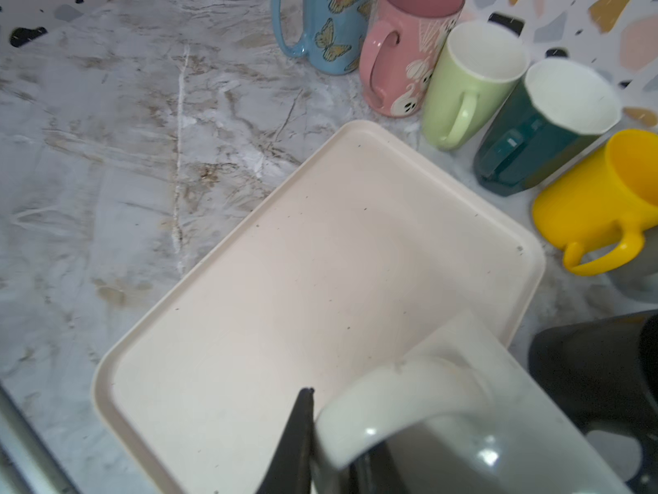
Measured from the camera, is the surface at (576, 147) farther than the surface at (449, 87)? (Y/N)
N.

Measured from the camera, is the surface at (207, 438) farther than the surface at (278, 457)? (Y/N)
Y.

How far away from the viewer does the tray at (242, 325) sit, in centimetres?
25.9

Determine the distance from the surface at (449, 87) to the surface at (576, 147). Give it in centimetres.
12.4

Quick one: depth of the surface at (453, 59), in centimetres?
26.2

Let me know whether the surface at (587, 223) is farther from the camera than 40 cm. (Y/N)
N.

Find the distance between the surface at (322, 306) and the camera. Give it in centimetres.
27.0

